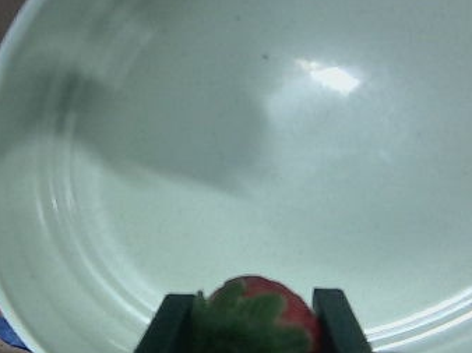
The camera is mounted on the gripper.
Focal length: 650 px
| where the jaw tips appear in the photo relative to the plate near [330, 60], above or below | Below. |
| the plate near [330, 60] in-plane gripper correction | 19 millimetres right, then 62 millimetres up. |
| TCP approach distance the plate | 13 millimetres. |
